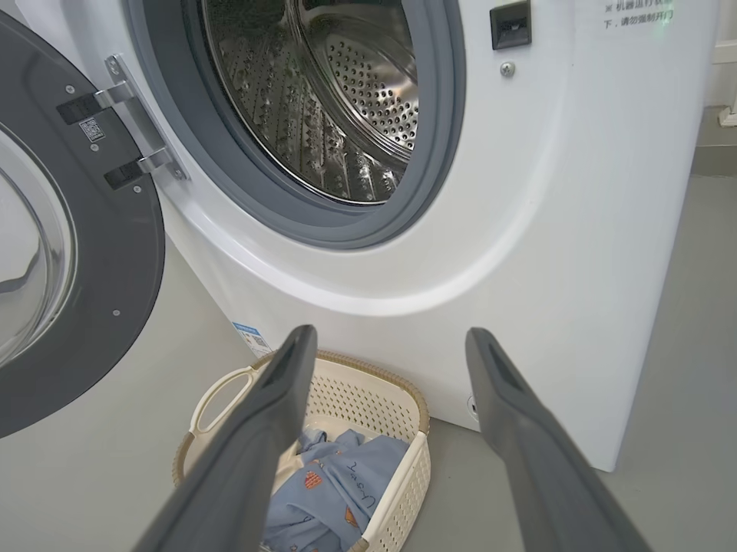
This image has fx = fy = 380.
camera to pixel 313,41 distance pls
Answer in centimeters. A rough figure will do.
57 cm
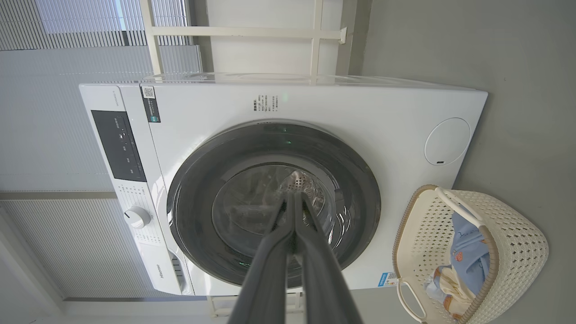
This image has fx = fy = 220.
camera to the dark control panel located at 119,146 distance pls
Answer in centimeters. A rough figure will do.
42 cm
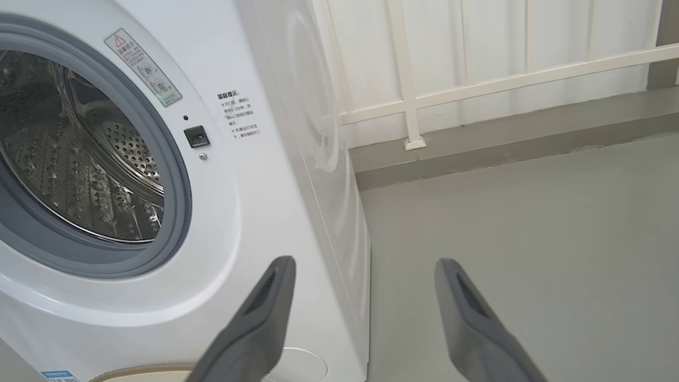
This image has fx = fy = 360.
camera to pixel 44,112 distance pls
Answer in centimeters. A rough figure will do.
61 cm
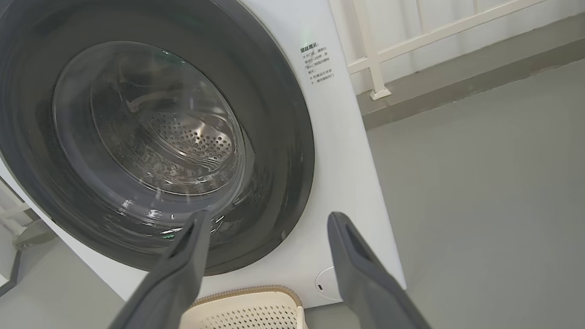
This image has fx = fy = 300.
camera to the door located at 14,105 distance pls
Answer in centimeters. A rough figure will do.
36 cm
